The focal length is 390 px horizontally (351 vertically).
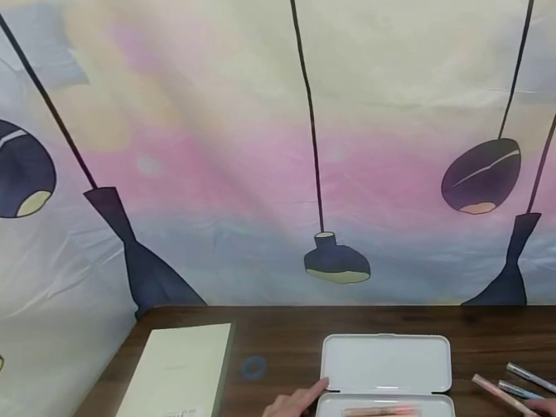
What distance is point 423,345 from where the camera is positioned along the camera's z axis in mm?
579

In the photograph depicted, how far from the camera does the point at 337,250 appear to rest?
2.029ft

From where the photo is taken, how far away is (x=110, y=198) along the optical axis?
0.647 m

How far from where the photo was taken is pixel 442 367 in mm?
560

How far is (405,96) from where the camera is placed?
0.399 meters

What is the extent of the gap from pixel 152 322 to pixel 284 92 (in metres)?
0.558

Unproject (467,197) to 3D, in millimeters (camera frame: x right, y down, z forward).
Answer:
(248, -16, 478)

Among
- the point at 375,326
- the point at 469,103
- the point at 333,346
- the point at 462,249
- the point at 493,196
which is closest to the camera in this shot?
the point at 469,103

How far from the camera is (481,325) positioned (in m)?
0.651

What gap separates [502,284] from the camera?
0.602m

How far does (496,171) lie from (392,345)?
0.339 meters

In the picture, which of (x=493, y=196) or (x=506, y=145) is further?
(x=493, y=196)

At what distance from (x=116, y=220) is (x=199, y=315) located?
26.3 centimetres

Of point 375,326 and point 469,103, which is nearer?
point 469,103

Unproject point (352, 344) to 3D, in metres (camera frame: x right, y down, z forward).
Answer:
(0.116, 0.236, 0.605)

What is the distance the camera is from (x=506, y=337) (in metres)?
0.612

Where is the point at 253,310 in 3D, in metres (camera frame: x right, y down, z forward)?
(-0.042, 0.222, 0.806)

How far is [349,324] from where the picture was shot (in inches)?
28.30

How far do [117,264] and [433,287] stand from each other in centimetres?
52.3

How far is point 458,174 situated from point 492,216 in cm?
10.5

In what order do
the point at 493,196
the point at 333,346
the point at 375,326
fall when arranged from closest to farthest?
the point at 493,196 < the point at 333,346 < the point at 375,326

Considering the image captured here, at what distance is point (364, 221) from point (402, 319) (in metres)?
0.281

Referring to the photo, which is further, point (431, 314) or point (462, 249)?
point (431, 314)
